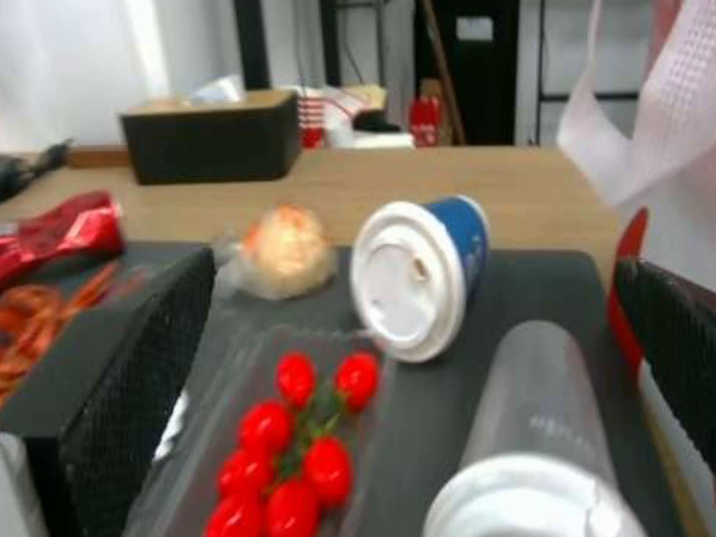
If I'm looking through this camera, how far away is point (507, 15) (mm)? Roughly is fine.
2434
If I'm looking through this camera, how far away is point (552, 517) (mm)? Roughly is fine.
171
If I'm looking through this camera, how far away is point (29, 524) (mm)? Roughly is fine.
65
If I'm looking through this camera, how far away is point (697, 14) (mm)? Roughly is fine.
135
If I'm looking through this camera, how far away is point (279, 133) (mm)? Roughly is fine.
656
If I'm looking through this camera, how far away is point (377, 383) (mm)? Roughly is fine.
349
